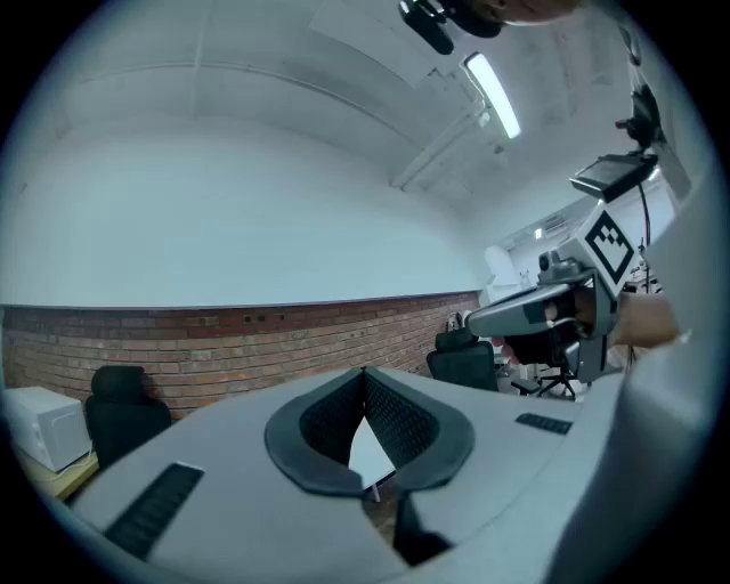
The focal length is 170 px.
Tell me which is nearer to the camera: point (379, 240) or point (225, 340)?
point (225, 340)

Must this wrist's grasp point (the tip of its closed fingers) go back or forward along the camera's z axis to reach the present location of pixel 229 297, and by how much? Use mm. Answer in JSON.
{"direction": "forward", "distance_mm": 567}

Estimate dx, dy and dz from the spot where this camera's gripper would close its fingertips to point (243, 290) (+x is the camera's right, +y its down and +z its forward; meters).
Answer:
(-0.580, -0.038, 0.614)

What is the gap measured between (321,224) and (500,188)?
3317 millimetres

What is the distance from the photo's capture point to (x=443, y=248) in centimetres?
212.1

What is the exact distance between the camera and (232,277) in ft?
2.31

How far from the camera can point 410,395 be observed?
7.3 cm

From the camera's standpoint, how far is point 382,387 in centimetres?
8.7

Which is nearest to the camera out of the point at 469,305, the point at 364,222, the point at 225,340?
the point at 225,340

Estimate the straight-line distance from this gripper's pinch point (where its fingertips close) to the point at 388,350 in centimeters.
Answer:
125.4

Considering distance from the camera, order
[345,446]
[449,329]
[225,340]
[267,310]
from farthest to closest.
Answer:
[449,329] → [267,310] → [225,340] → [345,446]

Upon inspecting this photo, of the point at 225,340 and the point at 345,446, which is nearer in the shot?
the point at 345,446

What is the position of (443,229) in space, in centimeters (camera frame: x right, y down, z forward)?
(118.3, -85.3, 234.3)

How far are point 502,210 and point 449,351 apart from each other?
2.88 meters

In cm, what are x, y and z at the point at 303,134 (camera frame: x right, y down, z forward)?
(-59.0, -152.8, 131.9)

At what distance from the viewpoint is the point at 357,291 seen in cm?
111.6

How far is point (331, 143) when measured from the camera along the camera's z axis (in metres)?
1.50

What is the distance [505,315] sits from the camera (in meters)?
0.12

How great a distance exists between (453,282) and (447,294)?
180mm

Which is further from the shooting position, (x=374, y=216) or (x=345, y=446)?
(x=374, y=216)

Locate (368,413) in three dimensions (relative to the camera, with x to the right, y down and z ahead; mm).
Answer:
(4, 80, 94)

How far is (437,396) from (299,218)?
3.809 feet

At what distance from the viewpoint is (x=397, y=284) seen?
1.36 m

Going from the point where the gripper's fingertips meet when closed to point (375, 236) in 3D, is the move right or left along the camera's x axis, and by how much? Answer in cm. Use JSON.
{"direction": "right", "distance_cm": 9.6}

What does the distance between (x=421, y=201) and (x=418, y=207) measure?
0.799 ft

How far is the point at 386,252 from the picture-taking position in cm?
140.9

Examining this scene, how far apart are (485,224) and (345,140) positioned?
2773 millimetres
